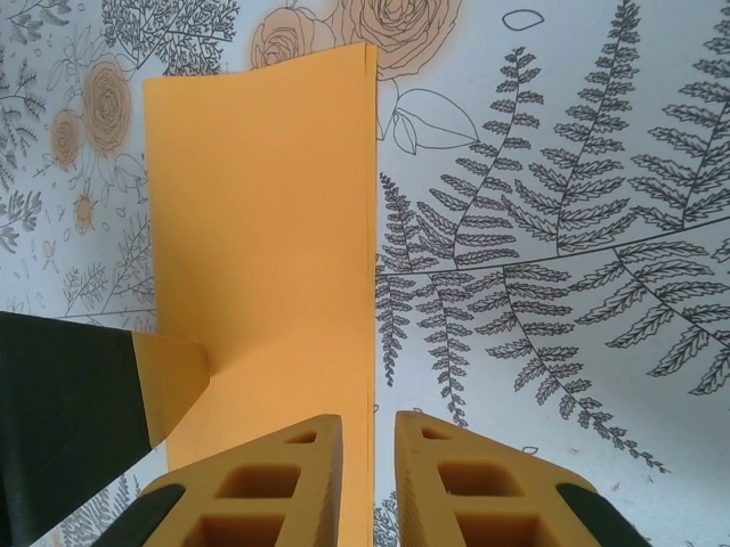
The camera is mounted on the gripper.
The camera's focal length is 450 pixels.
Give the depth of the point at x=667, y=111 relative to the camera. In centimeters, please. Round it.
9
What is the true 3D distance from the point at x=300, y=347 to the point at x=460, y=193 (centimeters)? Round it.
7
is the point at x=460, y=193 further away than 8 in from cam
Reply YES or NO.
NO
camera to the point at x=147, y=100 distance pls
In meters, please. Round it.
0.18
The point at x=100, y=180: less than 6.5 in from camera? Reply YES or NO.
NO
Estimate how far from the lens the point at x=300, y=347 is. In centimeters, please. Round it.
15
